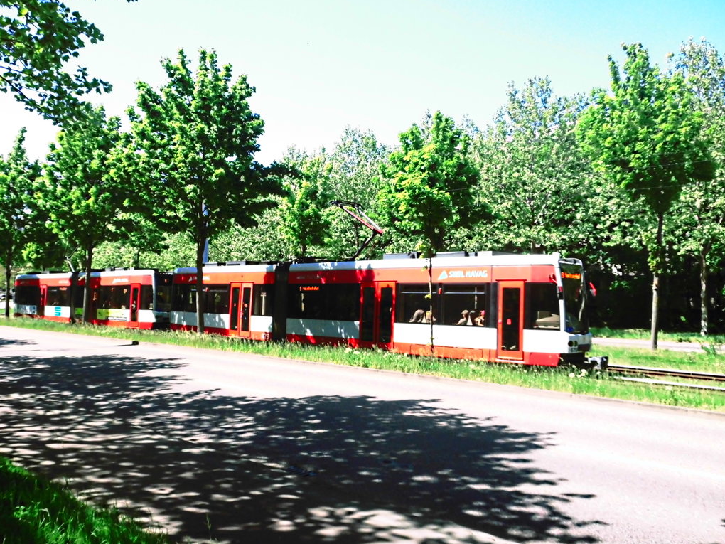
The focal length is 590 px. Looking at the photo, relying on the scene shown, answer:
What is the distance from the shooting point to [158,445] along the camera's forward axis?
7659 mm

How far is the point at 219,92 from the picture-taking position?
76.6 ft

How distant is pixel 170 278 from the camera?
29.8m

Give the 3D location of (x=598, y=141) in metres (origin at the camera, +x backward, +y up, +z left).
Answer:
(-23.17, 5.08, -9.12)

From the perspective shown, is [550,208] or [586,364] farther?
[550,208]

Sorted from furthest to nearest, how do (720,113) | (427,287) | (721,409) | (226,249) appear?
(226,249)
(720,113)
(427,287)
(721,409)

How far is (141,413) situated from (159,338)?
47.2ft

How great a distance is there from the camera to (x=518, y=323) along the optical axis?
53.8ft

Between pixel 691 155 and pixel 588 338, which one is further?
pixel 691 155

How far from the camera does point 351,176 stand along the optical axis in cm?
5110

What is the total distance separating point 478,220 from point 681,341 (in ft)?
39.5

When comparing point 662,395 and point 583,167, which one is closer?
point 662,395

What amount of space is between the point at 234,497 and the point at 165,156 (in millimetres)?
19673

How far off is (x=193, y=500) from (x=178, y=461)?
4.67ft

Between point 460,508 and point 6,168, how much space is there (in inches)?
1662

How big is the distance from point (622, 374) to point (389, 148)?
51.6 meters

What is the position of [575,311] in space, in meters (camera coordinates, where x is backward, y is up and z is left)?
(-16.01, -1.06, -5.68)

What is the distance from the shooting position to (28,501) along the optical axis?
5043mm

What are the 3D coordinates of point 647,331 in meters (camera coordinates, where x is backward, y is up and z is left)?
(-38.85, -3.84, -18.34)

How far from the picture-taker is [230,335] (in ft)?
85.0

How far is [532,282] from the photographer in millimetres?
16200

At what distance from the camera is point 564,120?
4152cm

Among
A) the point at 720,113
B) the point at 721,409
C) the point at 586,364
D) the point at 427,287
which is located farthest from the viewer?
the point at 720,113
